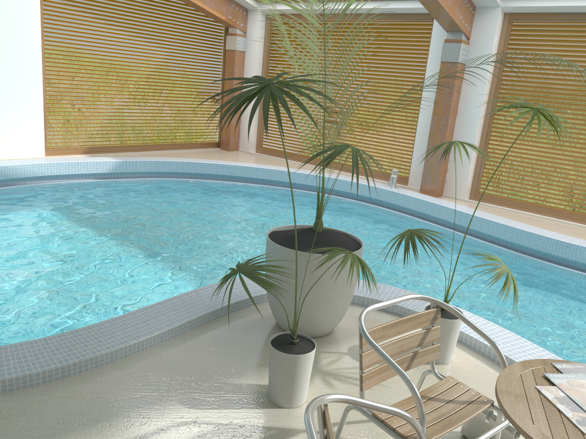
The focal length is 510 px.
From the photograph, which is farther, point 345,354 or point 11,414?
point 345,354

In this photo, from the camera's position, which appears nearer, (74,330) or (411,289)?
(74,330)

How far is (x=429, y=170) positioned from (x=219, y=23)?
18.3 ft

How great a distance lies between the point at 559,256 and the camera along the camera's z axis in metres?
6.43

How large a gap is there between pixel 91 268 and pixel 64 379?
2305mm

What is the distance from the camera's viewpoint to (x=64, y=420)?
2413mm

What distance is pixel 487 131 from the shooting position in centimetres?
835

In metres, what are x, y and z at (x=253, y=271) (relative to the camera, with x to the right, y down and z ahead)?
(-0.19, 0.26, 2.47)

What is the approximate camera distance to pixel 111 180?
28.3 ft

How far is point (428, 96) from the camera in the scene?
8664 mm

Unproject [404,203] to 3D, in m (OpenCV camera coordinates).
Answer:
(1.81, -0.26, 8.23)

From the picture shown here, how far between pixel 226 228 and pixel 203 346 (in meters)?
3.45

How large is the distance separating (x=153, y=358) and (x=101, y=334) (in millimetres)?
356

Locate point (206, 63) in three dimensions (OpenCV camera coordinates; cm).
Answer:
(-194, -351, 1141)

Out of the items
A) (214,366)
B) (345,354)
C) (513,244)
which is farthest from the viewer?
(513,244)

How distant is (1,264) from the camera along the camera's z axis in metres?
4.75

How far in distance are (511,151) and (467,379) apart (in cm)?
624

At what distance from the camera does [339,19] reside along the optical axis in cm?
248

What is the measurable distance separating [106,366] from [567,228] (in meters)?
6.74

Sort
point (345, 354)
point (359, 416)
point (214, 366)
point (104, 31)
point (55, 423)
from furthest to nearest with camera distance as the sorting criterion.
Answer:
point (104, 31) → point (345, 354) → point (214, 366) → point (359, 416) → point (55, 423)

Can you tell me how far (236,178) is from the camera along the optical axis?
9.52m

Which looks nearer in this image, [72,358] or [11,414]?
[11,414]

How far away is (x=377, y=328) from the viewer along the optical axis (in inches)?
85.7
